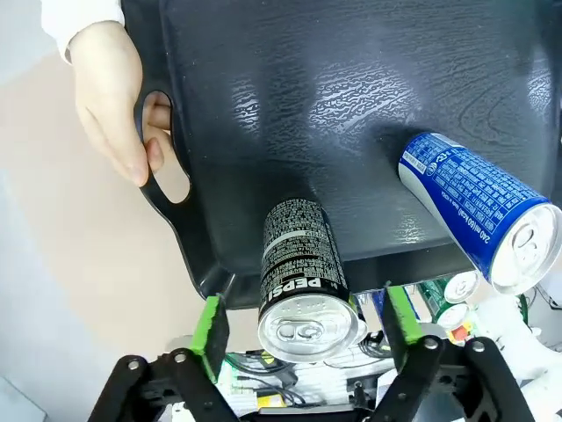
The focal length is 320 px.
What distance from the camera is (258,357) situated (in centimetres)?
77.6

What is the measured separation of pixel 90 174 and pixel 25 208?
18.2cm

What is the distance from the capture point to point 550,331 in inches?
64.74

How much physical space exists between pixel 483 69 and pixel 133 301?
63.4cm

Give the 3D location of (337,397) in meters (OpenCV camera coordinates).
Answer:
(0.167, 0.560, 0.922)

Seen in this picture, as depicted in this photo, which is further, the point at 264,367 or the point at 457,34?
the point at 264,367

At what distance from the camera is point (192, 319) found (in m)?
0.554

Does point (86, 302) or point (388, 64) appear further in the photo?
point (86, 302)

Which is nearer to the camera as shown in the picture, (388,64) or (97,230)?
(388,64)

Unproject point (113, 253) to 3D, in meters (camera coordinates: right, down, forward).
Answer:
(-0.293, 0.047, 0.482)

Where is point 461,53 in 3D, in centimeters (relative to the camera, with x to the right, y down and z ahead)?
(17.1, -16.8, 24.5)

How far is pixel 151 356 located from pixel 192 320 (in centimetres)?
16.9

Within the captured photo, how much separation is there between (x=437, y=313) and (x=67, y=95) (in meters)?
0.607

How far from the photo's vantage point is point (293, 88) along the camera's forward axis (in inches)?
10.56

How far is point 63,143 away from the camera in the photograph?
0.390 metres

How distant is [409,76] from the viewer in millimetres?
260

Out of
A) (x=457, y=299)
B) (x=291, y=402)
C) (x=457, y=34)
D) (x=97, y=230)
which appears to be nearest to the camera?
(x=457, y=34)

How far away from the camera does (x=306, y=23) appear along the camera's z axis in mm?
237

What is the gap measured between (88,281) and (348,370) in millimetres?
725

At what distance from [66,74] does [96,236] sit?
26.6 centimetres

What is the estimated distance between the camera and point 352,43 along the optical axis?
0.246 metres

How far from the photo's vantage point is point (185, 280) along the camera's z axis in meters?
0.510

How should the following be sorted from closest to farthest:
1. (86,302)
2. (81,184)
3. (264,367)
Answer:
(81,184) < (86,302) < (264,367)
